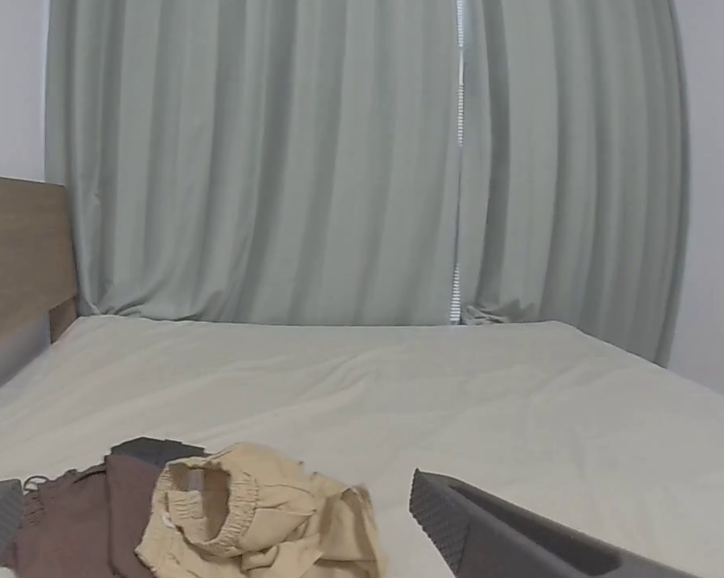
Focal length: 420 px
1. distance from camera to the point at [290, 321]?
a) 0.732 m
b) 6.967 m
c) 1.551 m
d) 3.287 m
c
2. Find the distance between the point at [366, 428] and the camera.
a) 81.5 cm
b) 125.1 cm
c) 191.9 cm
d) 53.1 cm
a
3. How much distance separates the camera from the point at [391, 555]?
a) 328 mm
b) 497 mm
b
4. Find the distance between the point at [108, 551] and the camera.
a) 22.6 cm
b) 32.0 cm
b
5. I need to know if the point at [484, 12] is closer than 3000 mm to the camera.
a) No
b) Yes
b
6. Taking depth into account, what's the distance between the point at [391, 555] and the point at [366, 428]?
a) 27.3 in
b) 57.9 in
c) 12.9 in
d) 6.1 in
c
